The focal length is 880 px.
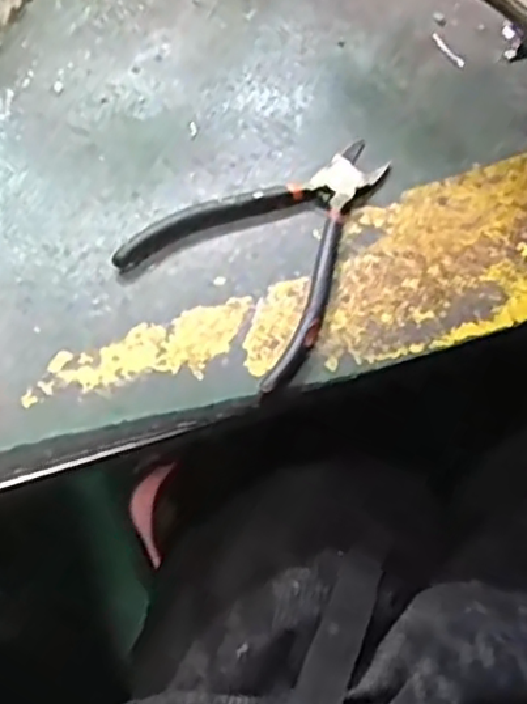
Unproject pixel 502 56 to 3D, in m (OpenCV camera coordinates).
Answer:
(0.134, -0.165, 0.495)

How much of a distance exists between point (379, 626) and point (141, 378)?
192 mm

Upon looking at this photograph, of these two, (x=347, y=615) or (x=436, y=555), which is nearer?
(x=347, y=615)

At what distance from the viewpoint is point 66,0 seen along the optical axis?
1.674 ft

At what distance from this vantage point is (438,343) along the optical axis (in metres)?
0.442

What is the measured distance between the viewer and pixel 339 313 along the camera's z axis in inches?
17.60

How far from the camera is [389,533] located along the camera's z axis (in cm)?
50.4

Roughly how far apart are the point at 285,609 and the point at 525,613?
0.137 metres

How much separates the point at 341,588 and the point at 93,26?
341mm

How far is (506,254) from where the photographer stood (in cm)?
45.8

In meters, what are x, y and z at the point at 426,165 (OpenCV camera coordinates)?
(0.089, -0.102, 0.480)

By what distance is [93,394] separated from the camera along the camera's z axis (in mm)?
433

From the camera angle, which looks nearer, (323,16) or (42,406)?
(42,406)

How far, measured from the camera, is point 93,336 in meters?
0.441

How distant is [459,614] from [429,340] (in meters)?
0.142

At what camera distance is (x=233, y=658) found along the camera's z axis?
44.9 cm

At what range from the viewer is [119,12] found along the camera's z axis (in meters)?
0.504

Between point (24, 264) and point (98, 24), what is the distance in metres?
0.153

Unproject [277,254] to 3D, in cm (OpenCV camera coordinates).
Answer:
(0.7, -5.1, 45.9)

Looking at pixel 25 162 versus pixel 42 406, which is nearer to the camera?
pixel 42 406

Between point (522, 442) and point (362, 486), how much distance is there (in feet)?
0.331
